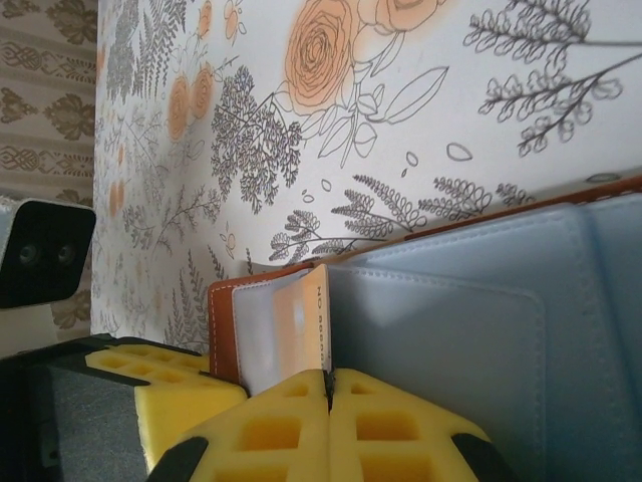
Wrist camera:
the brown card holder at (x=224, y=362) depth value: 15.4 cm
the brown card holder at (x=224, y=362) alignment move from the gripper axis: left by 4.0 cm, down by 3.6 cm
